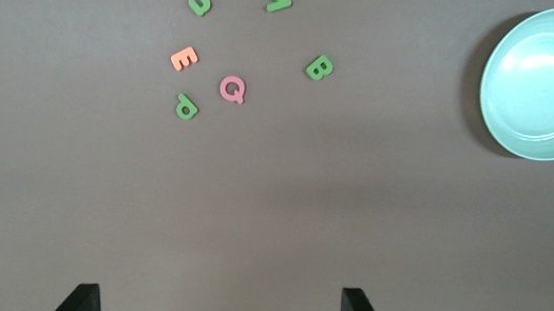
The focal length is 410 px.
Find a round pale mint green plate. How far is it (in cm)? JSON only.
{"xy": [534, 85], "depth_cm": 55.0}
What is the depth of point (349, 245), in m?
0.597
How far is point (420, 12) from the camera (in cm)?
53.3
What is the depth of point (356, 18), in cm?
53.3
